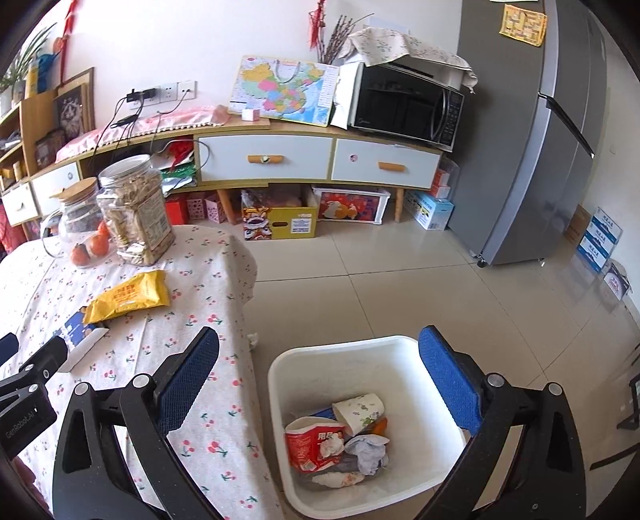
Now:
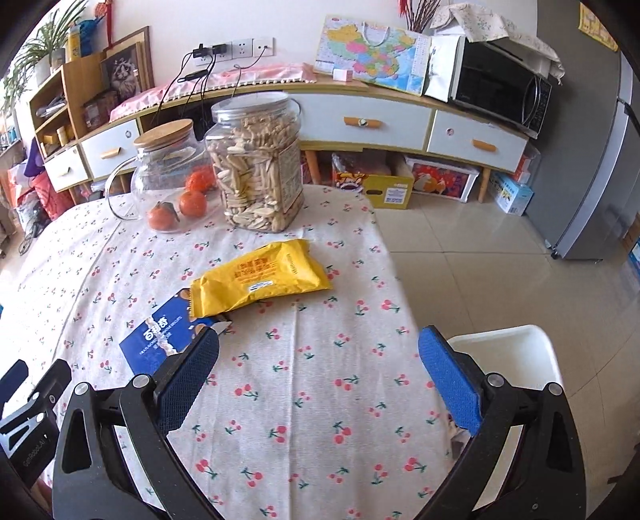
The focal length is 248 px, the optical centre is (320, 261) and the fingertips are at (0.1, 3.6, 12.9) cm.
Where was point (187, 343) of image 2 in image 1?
[80, 340]
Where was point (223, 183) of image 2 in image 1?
[111, 230]
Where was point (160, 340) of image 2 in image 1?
[67, 339]
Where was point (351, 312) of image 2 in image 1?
[183, 323]
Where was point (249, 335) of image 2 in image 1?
[117, 338]
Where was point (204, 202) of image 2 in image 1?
[107, 243]
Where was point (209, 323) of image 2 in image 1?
[93, 328]
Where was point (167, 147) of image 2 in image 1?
[79, 201]
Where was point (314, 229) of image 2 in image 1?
[173, 261]
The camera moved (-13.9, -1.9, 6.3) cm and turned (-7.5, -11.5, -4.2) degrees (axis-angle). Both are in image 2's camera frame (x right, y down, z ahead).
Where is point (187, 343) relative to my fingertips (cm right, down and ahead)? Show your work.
In image 1: (80, 340)
Lens distortion: too large to triangulate
Depth by eye: about 17.3 cm
Right of the camera: about -10.8 cm
Down from the camera: about 6.7 cm
From the fingertips = (right, down, depth) - fingertips = (-10.8, 6.7, 17.3) - (0.1, 3.6, 12.9) = (-10.9, 3.1, 4.4) cm
Between the fingers? no
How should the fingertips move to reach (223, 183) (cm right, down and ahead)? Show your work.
In image 1: (111, 230)
Lens distortion: too large to triangulate
Depth by eye: about 25.0 cm
Right of the camera: about -10.7 cm
Down from the camera: about -8.6 cm
From the fingertips = (right, down, depth) - fingertips = (-10.7, -8.6, 25.0) - (0.1, 3.6, 12.9) = (-10.8, -12.2, 12.1) cm
Between the fingers? no
